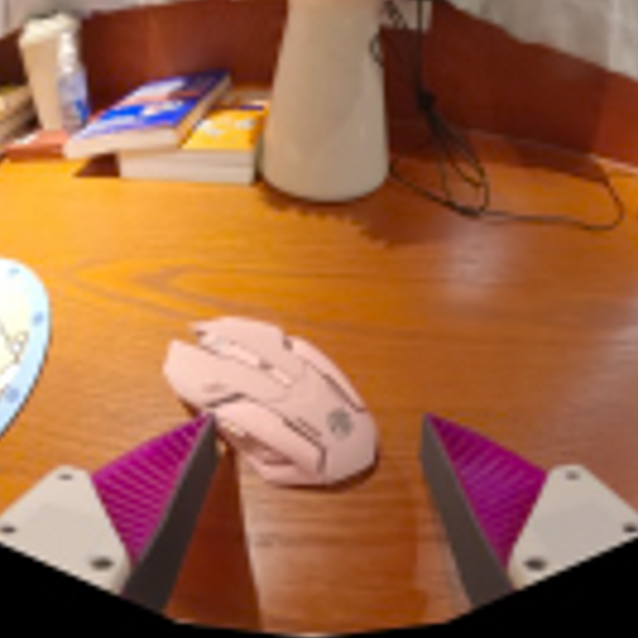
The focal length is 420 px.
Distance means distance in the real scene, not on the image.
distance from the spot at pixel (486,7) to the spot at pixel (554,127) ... 226 millimetres.
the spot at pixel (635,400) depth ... 233 millimetres.
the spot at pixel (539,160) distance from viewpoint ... 485 millimetres.
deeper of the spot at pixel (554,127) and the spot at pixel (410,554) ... The spot at pixel (554,127).
